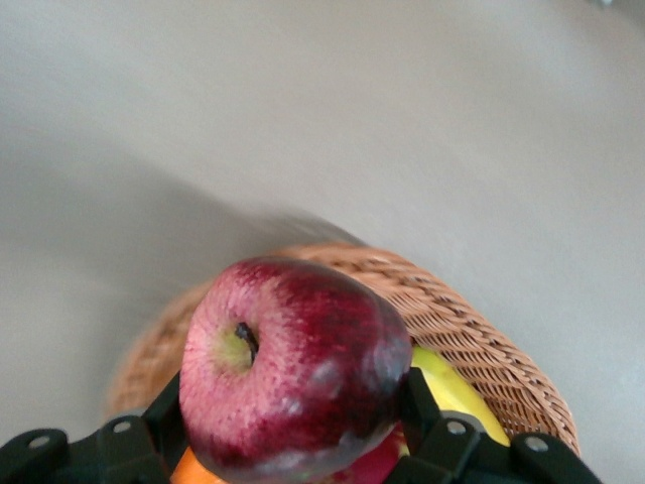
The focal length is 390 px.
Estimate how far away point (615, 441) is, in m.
0.377
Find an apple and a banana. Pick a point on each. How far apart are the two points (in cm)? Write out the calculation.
Apple: at (298, 355), depth ≈ 10.6 cm
Banana: at (454, 393), depth ≈ 26.9 cm
Offset in the image plane ≈ 12.0 cm
Depth offset = 26.9 - 10.6 = 16.3 cm
Total distance = sqrt(offset in the image plane^2 + depth offset^2) = sqrt(12.0^2 + 16.3^2) = 20.2 cm
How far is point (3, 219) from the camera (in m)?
0.230
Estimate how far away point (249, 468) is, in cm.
10.6
